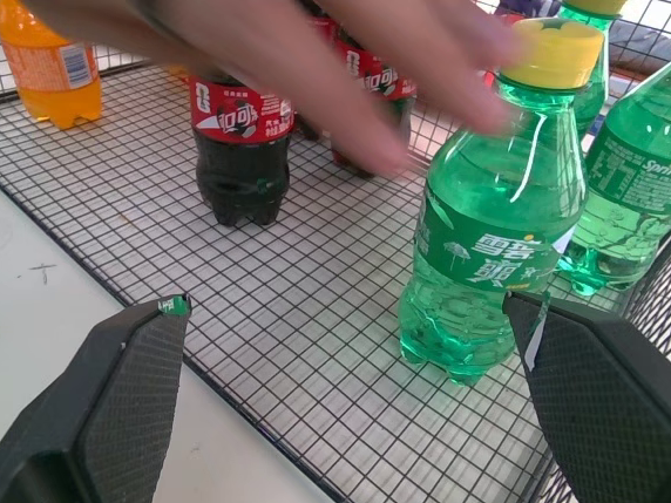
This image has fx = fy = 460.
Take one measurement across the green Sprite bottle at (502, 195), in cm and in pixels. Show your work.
Real size: about 16.4 cm
Endpoints: (419, 363), (587, 26)
Apparent size = sqrt((587 - 419)^2 + (363 - 26)^2) = 377 px
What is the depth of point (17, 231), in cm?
29.8
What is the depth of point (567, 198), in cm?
16.7
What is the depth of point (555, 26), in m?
0.14
